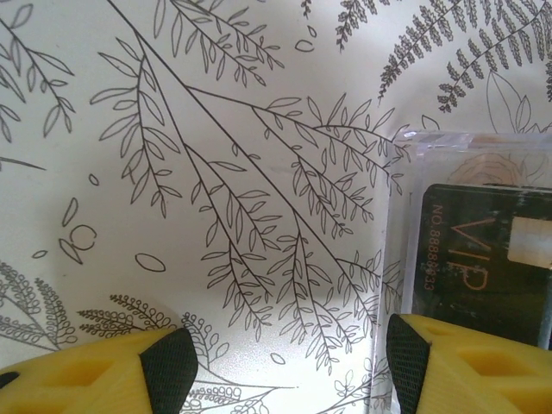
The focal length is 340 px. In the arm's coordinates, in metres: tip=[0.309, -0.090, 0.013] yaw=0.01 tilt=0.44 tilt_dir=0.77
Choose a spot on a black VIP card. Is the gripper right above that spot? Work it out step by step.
Black VIP card: at (483, 259)
Spot straight below the gripper: (279, 322)
Error right in the picture ~ 0.048 m
Error up in the picture ~ 0.021 m
Picture right, in the arm's axes = (cos(yaw), sin(yaw)) = (cos(0.01), sin(0.01)) = (1.000, 0.010)
Picture up, in the arm's axes = (-sin(yaw), cos(yaw)) = (-0.010, 1.000)
Move = error right * picture right + error up * picture up = 0.048 * (1.000, 0.010) + 0.021 * (-0.010, 1.000) = (0.048, 0.021) m
New position = tip + move = (0.309, -0.090) + (0.048, 0.021) = (0.357, -0.069) m
Length of the move = sqrt(0.048**2 + 0.021**2) = 0.052 m
Lined up (within 0.02 m)? 0.052 >= 0.02, so no
